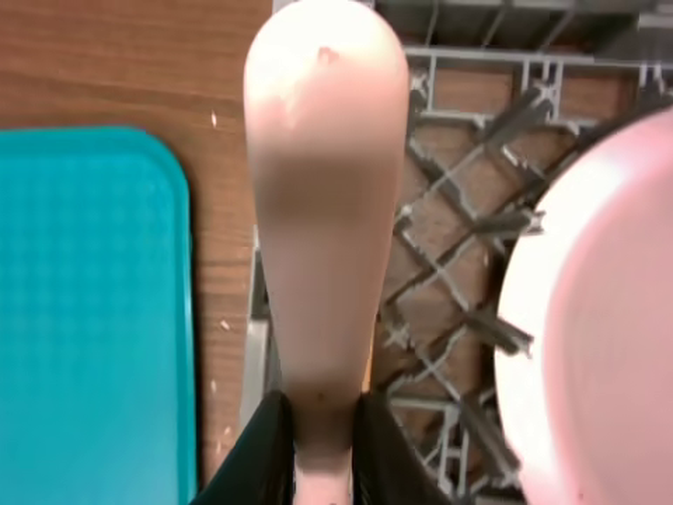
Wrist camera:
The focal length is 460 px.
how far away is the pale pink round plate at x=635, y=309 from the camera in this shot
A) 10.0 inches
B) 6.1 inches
A
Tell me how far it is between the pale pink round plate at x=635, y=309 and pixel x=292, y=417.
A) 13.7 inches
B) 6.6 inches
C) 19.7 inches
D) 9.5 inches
D
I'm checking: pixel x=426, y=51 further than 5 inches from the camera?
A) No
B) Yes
B
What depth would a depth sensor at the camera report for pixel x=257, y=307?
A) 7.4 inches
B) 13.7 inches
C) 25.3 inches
A
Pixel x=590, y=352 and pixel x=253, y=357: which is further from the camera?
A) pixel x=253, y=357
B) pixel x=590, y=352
B
